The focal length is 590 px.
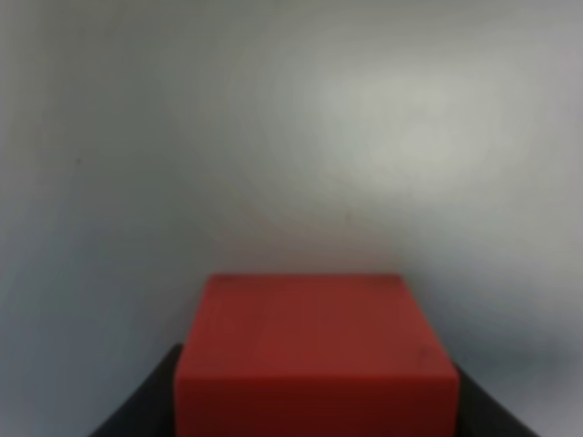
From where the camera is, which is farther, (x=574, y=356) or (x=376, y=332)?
(x=574, y=356)

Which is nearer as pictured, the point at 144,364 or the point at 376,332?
the point at 376,332

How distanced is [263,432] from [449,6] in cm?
8.3

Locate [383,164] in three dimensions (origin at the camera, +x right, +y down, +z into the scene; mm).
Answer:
(19, -11, 124)

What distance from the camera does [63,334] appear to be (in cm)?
13.7

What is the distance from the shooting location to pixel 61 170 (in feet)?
0.41

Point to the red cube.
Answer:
[315, 366]

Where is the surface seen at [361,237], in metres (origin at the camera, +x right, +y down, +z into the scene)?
(0.015, 0.004, 0.129)

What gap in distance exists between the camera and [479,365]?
140mm

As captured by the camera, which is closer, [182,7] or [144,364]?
[182,7]

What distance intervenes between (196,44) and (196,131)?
0.02 metres

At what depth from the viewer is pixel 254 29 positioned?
115 mm

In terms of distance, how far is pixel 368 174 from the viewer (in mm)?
124

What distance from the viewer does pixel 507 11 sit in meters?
0.11

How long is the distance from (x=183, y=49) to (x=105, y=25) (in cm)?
1.5

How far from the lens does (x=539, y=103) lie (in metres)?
0.12

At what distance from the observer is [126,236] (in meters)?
0.13

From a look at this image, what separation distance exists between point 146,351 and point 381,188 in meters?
0.07
